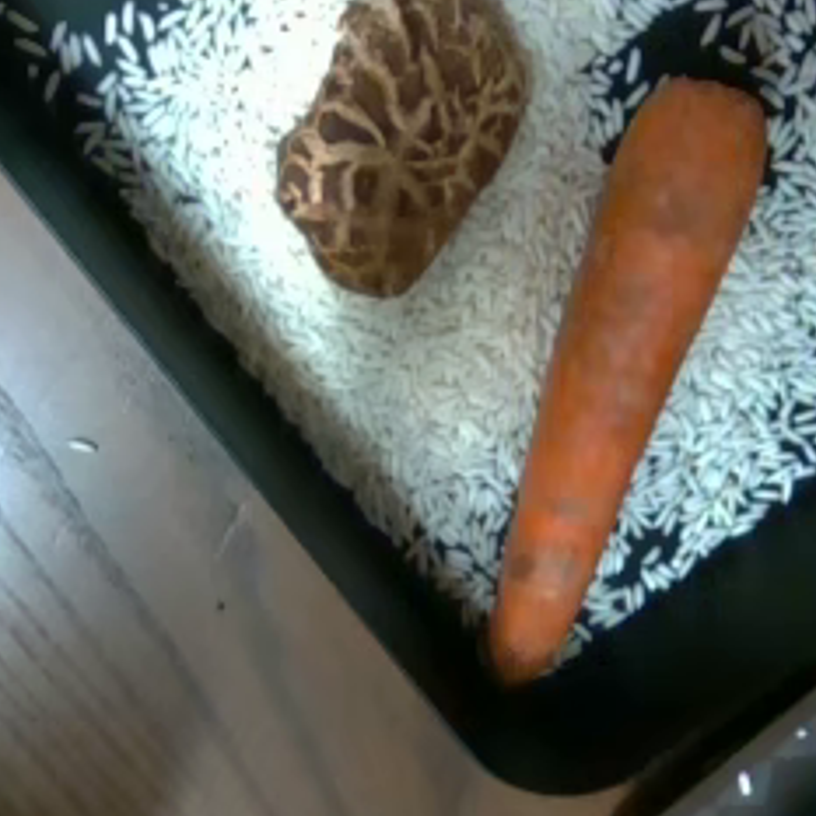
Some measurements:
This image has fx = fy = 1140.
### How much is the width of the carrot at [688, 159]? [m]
0.023 m

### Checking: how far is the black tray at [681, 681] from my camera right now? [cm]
25.0 cm

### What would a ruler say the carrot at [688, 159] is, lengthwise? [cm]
13.0 cm

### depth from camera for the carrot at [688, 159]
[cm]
21.5 cm

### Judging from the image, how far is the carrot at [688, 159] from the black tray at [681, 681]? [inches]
4.4 in

